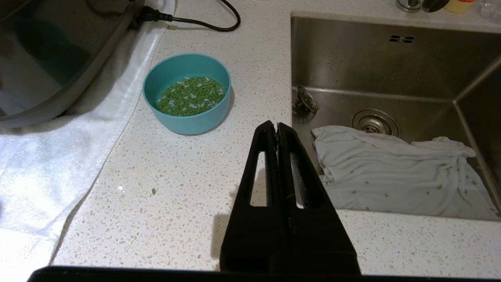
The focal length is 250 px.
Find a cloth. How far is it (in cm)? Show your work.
Position in the image: (399, 168)
Endpoints: (320, 165), (480, 178)
Size in the image = √((480 - 320)² + (178 - 165)²) = 161 px
True size ≈ 36.5 cm
Depth = focal length × true size / size in the image = 250 × 36.5 / 161 = 56.7 cm
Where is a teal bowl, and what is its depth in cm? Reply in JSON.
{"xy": [187, 93], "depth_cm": 36.5}
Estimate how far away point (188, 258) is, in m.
0.275
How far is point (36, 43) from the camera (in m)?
0.244
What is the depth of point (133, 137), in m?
0.346
